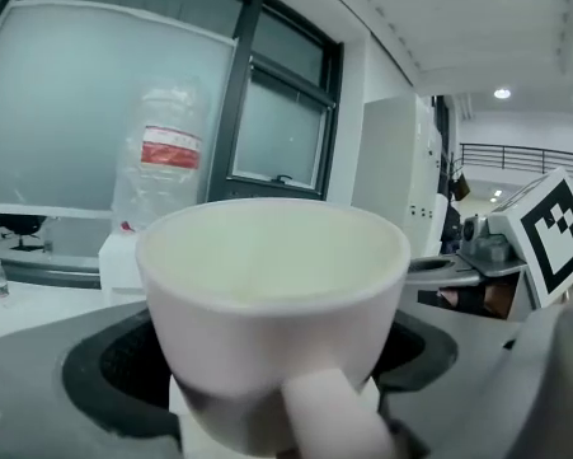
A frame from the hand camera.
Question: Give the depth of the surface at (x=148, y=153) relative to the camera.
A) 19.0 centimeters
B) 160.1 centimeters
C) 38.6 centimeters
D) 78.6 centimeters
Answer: C) 38.6 centimeters

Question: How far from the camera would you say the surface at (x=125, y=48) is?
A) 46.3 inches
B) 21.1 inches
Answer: B) 21.1 inches

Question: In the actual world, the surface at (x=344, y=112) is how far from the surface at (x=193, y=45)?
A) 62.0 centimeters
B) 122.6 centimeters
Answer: B) 122.6 centimeters

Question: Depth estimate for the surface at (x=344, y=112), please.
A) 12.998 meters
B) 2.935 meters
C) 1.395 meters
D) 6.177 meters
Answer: C) 1.395 meters

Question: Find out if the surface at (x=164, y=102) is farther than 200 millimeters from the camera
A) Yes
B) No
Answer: A) Yes

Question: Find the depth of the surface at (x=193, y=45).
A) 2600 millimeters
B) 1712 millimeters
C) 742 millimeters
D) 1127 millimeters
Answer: C) 742 millimeters

